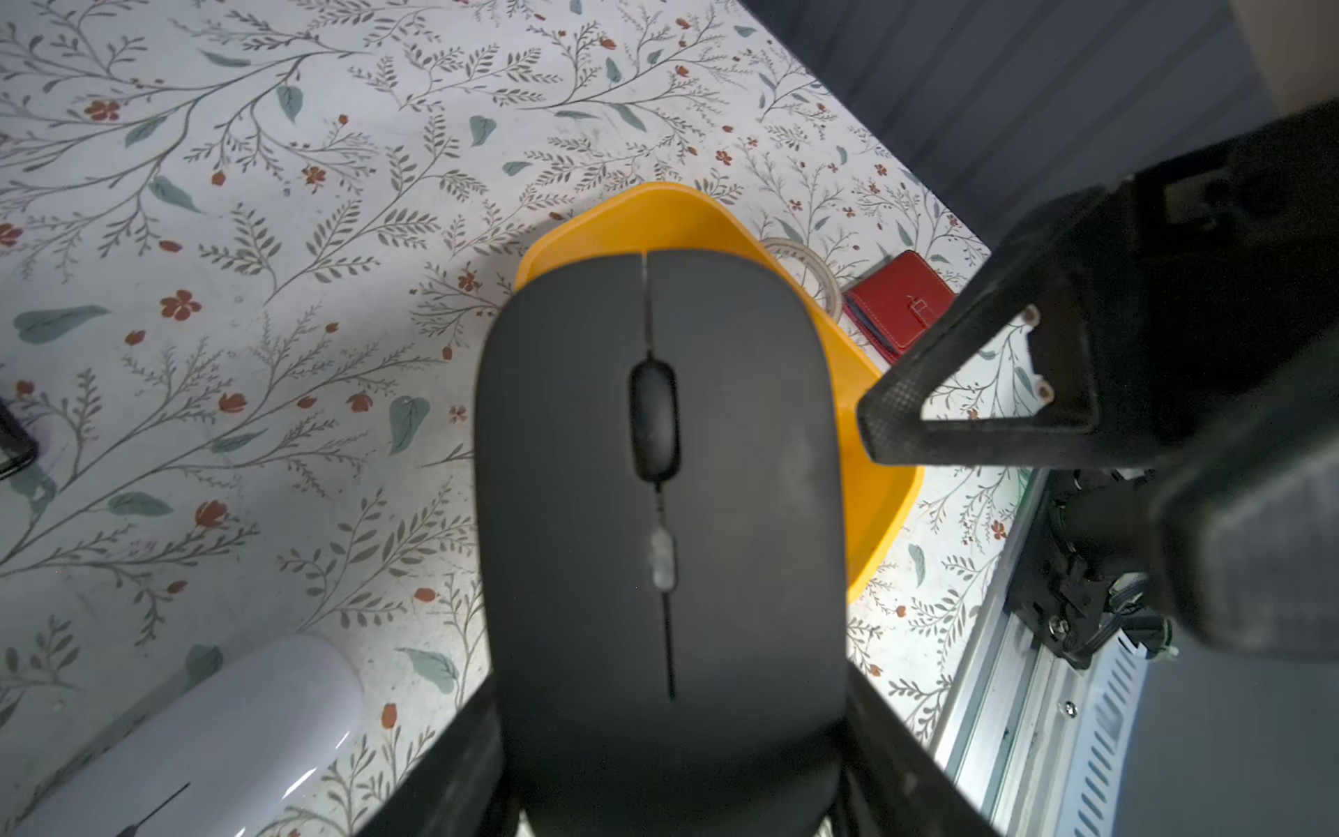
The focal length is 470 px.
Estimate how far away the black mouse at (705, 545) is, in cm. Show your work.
Physical size ~ 5.2 cm
Edges: (480, 557), (843, 538)
Size in pixels = sqrt((843 - 480)**2 + (557 - 538)**2) = 363 px
Depth = focal length * physical size / size in pixels = 470 * 5.2 / 363 = 6.7 cm
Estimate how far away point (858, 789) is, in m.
0.073
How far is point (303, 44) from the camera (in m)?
0.331
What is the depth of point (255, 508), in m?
0.225
